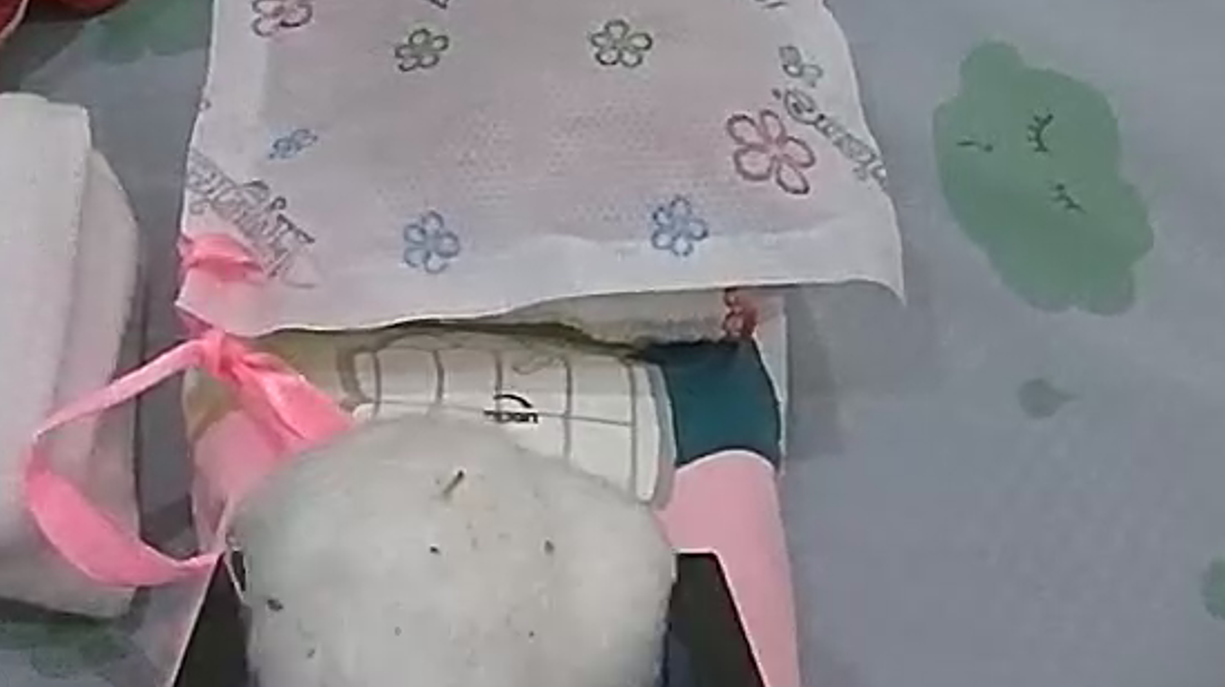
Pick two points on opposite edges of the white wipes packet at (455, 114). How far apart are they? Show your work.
True size: about 9.9 cm
Endpoints: (194, 132), (858, 87)
Size in the image = sqrt((858 - 194)^2 + (132 - 87)^2) = 666 px
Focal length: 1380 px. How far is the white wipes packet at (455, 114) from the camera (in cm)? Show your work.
Distance from the camera = focal length * true size / size in the image = 1380 * 9.9 / 666 = 20.5 cm
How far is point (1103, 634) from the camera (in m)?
0.181
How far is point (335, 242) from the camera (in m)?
0.184
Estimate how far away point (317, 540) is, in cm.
10.5
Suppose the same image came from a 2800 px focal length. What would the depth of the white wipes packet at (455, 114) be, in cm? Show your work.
Distance from the camera = focal length * true size / size in the image = 2800 * 9.9 / 666 = 41.6 cm
